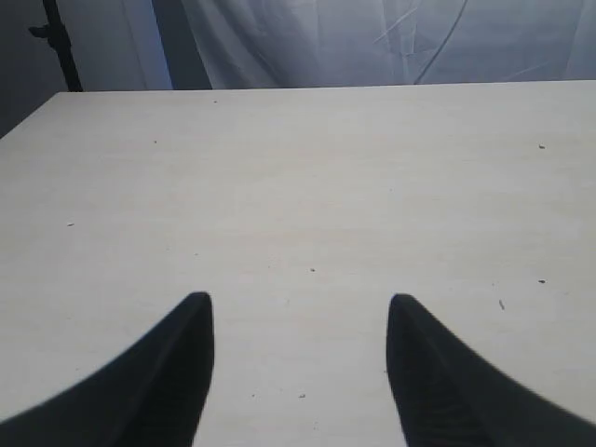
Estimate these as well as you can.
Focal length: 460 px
Prompt: camera to point x=63, y=423 longer than camera to point x=314, y=192? Reply YES or NO.
Response: NO

Prompt: Give me the range from the camera to point x=192, y=209. In inches, please.
Response: 16.9 inches

Prompt: At which pixel can you see the tabletop, and how far away, in inches?
Response: x=298, y=177, 18.4 inches

